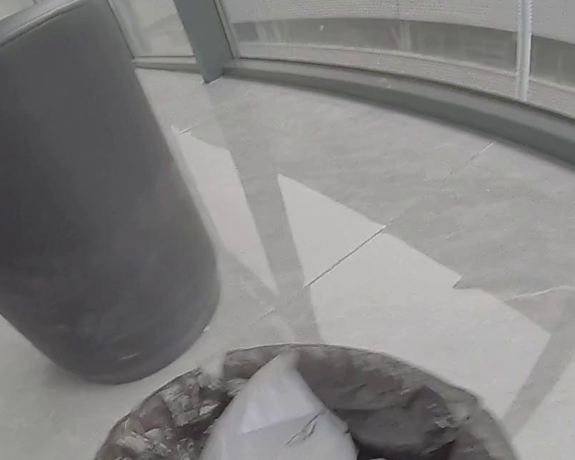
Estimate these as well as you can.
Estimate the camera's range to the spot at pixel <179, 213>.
Its depth is about 42.3 centimeters.

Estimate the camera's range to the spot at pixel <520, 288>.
Its depth is about 47.9 centimeters.

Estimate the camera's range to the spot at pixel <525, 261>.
Its depth is about 51.2 centimeters.

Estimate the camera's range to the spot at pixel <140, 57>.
Its depth is about 235.9 centimeters.

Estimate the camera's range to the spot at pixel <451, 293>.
Its depth is about 50.0 centimeters.

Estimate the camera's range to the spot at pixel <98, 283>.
Its depth is about 32.9 centimeters.

